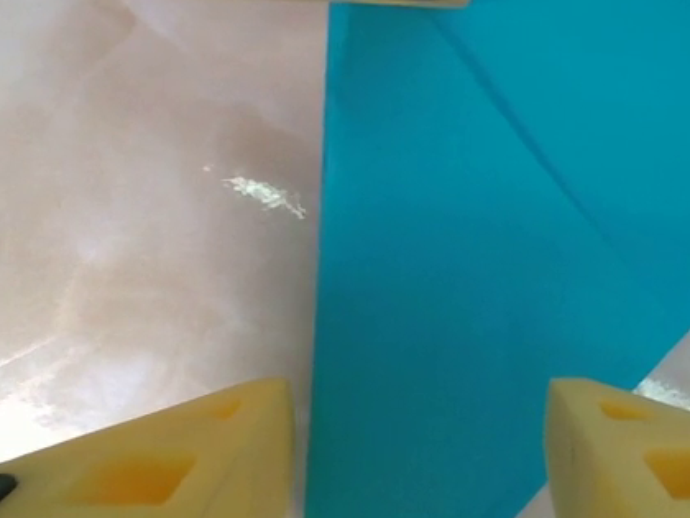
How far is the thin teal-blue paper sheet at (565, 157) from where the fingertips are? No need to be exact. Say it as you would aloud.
Five centimetres
